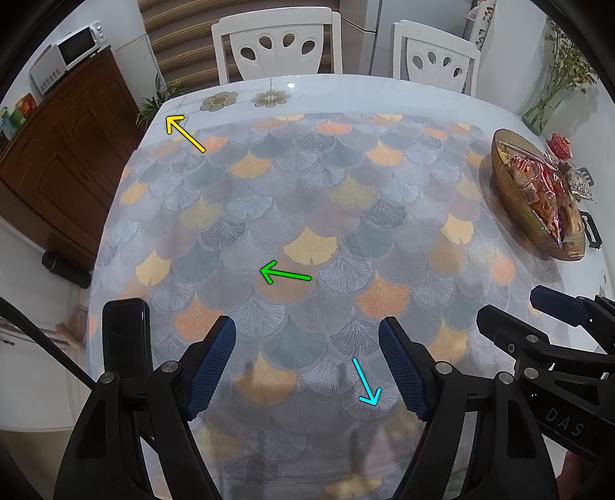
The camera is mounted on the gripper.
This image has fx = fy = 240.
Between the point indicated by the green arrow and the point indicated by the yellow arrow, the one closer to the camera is the point indicated by the green arrow.
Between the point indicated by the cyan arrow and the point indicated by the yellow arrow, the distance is sixty-one centimetres.
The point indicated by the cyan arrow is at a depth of nineteen centimetres.
